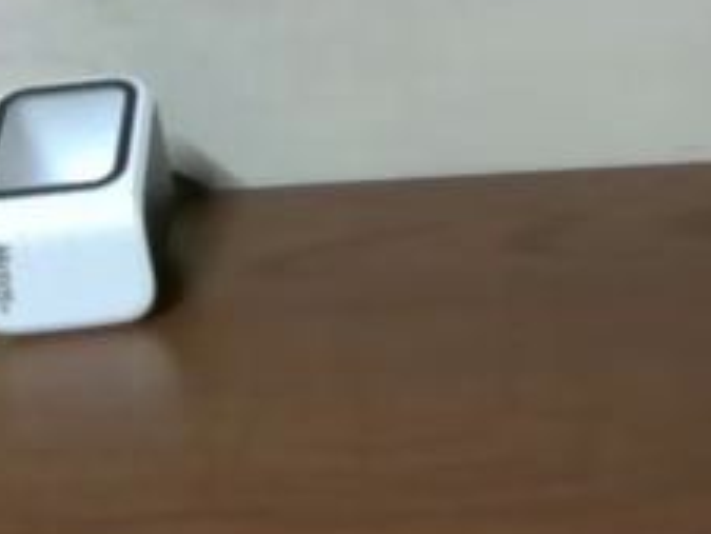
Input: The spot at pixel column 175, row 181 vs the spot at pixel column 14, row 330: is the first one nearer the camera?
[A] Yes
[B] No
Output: B
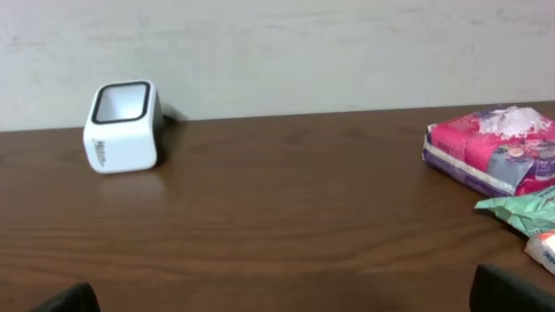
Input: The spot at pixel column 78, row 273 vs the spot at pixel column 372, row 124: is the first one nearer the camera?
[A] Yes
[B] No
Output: A
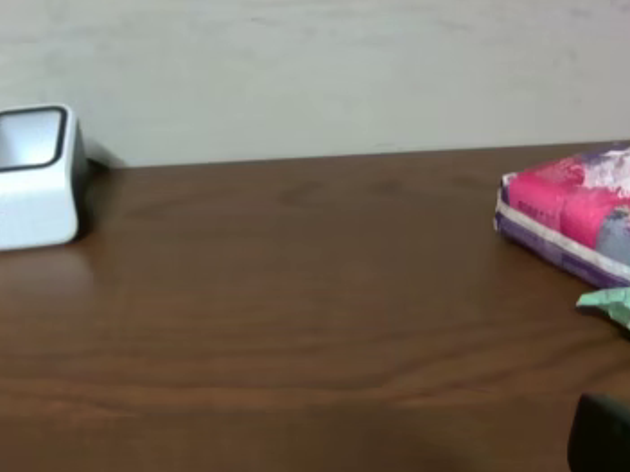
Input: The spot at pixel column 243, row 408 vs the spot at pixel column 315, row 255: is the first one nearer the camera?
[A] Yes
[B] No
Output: A
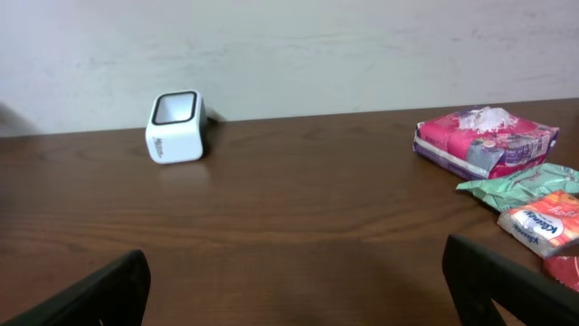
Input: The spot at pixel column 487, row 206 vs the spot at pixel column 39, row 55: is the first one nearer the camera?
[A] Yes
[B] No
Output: A
